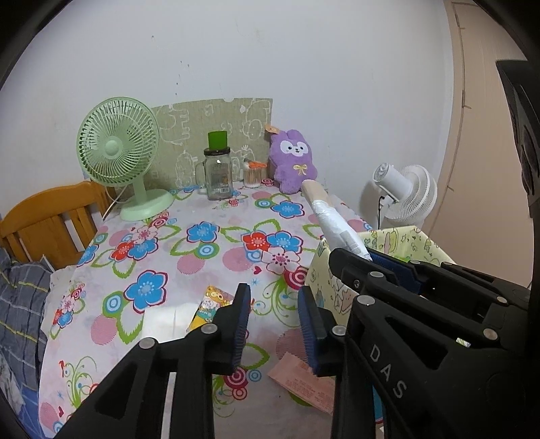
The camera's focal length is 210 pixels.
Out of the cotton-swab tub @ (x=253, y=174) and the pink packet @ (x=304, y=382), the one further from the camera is the cotton-swab tub.
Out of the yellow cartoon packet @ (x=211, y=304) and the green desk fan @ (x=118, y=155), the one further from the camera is the green desk fan.
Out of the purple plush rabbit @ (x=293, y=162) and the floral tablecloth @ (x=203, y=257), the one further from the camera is the purple plush rabbit.
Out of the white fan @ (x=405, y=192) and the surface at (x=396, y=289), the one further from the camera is the white fan @ (x=405, y=192).
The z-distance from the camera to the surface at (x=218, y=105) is 53.2 cm.
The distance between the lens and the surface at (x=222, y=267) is 34.8 cm.
